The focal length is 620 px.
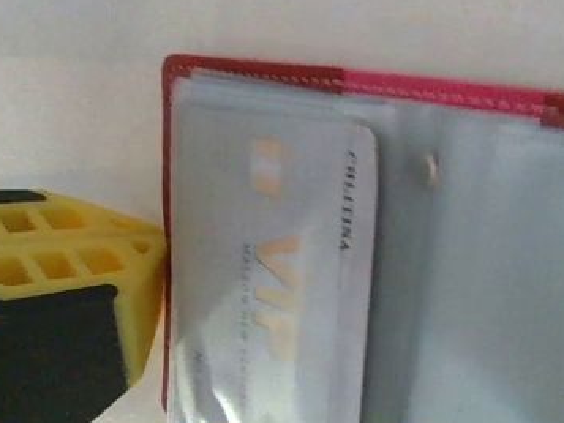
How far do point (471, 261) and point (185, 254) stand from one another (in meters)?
0.077

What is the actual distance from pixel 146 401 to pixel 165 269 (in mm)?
64

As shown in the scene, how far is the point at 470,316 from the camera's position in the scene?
0.111 m

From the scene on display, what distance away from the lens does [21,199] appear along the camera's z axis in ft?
0.547

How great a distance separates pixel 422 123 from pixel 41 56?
165 millimetres

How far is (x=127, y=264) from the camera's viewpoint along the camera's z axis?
0.158 m

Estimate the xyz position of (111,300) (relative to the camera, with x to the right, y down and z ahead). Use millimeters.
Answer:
(-39, 21, 143)

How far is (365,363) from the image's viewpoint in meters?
0.129

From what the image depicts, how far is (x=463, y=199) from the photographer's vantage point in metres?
0.109

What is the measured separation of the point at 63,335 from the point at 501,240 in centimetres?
9.5

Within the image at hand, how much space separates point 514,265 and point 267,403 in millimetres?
67

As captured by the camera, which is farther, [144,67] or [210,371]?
[144,67]

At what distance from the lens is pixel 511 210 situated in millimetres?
102

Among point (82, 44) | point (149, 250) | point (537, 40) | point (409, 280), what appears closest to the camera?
point (537, 40)

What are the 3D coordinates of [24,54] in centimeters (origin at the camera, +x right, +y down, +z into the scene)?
(-9.7, -5.9, 24.0)

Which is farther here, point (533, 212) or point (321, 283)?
point (321, 283)

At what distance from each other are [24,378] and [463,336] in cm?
9.4

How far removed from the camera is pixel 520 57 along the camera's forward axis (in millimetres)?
98

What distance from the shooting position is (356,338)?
0.124 m

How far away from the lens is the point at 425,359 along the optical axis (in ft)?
0.392

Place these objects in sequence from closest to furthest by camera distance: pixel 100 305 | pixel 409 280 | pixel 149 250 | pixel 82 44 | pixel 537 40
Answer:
1. pixel 537 40
2. pixel 409 280
3. pixel 100 305
4. pixel 149 250
5. pixel 82 44

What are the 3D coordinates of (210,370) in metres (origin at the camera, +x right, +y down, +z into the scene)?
(-0.018, 0.040, 0.155)

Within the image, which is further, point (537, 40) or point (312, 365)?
point (312, 365)
